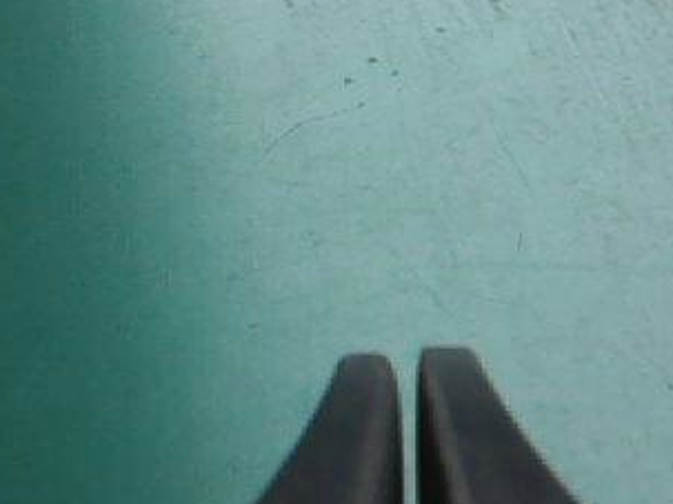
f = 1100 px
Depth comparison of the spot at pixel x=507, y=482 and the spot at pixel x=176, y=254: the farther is the spot at pixel x=176, y=254.
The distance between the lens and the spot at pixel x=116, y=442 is 0.293 m.
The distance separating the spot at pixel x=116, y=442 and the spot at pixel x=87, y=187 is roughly 0.090 m.
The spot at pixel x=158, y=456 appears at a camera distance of 0.291 m.
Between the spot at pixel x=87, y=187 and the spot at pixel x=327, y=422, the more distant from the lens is the spot at pixel x=87, y=187.
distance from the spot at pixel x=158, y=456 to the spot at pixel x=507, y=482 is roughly 0.212 m
